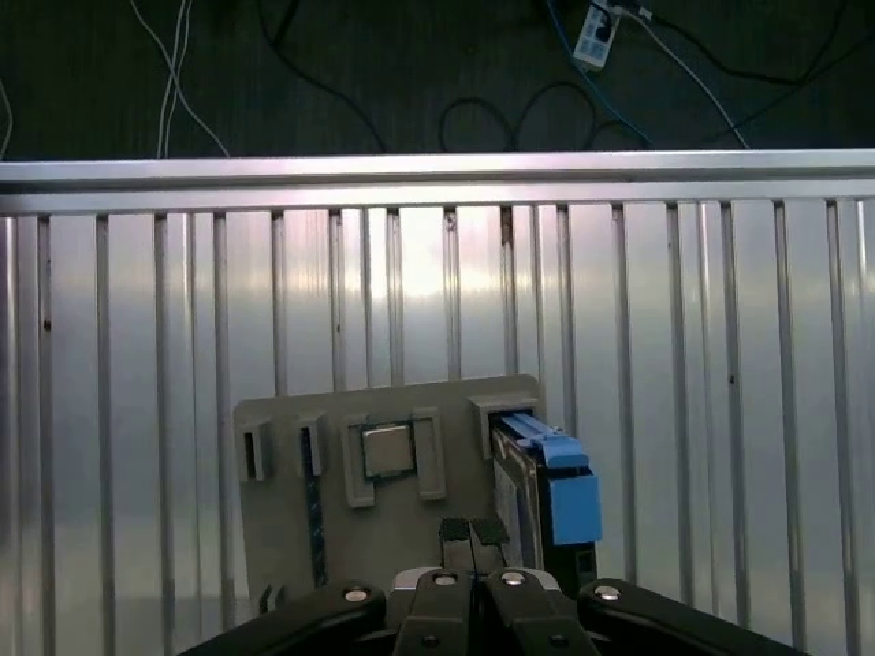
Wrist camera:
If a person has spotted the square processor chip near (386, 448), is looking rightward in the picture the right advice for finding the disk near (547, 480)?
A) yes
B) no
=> A
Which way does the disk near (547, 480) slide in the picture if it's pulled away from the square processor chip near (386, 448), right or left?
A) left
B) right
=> B
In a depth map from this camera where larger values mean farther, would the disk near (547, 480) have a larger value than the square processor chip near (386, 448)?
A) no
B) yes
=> A
